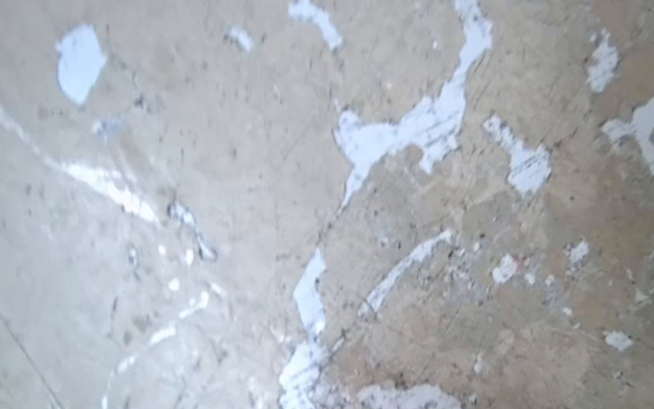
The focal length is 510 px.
estimated depth of the point at (599, 212): 13.4 centimeters
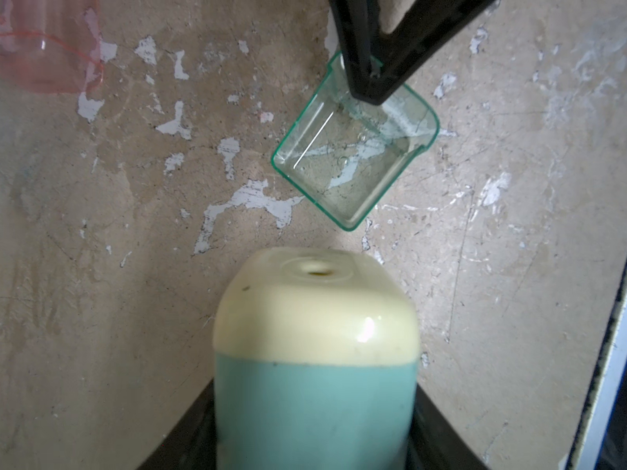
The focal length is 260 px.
estimated depth of the pencil sharpener at (315, 325): 6.2 centimeters
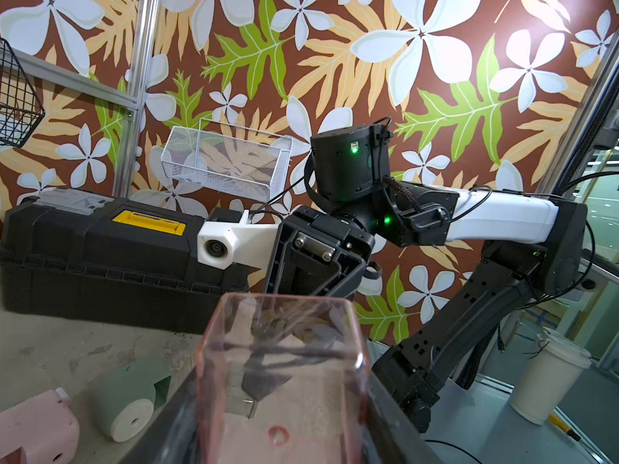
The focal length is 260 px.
estimated depth of the sharpener at (19, 434): 22.9 centimeters
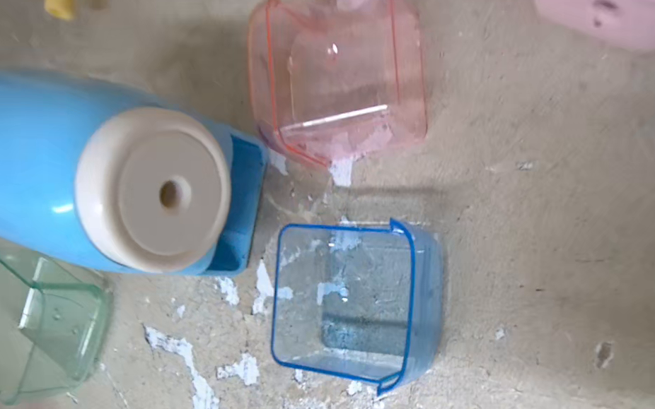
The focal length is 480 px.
estimated depth of the pink tray at (337, 63): 21.8 centimeters
